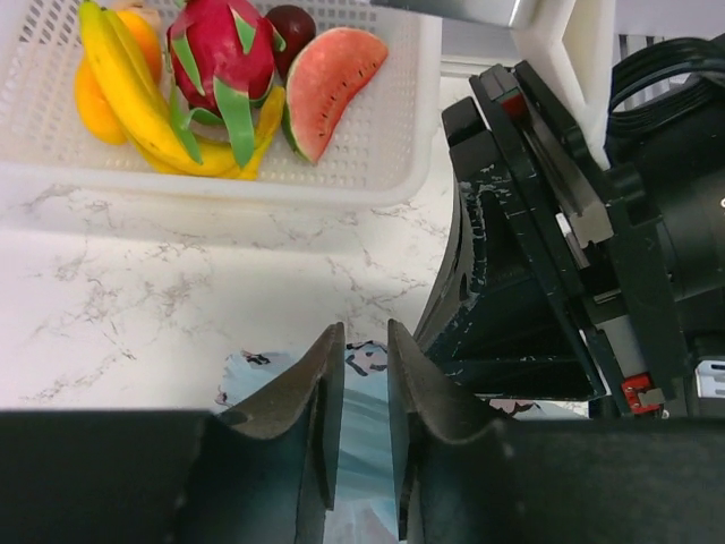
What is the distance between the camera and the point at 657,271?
10.0 centimetres

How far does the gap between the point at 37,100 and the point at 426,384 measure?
43.5cm

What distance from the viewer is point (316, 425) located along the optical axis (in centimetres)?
8.0

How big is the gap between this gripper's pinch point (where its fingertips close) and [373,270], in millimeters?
261

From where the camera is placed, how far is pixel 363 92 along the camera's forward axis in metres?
0.451

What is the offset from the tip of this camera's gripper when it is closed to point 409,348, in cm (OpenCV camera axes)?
(1.2, 0.1, -3.2)

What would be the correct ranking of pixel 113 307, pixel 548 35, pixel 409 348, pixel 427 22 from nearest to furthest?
pixel 548 35 → pixel 409 348 → pixel 427 22 → pixel 113 307

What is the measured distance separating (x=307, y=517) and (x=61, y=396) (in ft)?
1.311

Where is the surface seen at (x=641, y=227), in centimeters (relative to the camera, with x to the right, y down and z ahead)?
(5.6, -1.0, 9.1)

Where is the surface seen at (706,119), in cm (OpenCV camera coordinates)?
(8.4, -3.8, 11.0)

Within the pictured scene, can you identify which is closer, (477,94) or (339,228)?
(477,94)

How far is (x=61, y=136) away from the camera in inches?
15.36

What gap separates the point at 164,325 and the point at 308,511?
362 millimetres

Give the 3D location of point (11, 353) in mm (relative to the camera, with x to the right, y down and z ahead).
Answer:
(-311, 69, 383)

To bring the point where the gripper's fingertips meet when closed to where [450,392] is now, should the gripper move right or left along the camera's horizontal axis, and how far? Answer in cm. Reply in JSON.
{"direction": "right", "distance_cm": 1.8}

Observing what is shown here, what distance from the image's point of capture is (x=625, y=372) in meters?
0.130

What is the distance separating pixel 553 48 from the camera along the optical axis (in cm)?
9.0

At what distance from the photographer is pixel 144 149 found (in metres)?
0.367

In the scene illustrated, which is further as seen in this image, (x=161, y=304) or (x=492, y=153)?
(x=161, y=304)

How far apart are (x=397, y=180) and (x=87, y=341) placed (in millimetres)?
303

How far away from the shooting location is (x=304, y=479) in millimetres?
66

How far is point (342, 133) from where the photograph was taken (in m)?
0.441

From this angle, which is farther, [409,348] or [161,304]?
[161,304]

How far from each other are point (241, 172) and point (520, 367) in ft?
1.023

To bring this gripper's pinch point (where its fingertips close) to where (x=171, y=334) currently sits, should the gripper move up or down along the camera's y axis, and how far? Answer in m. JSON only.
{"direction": "down", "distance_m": 0.036}

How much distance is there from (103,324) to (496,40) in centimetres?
49.4

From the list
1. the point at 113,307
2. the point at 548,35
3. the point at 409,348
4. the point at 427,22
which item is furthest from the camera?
the point at 113,307
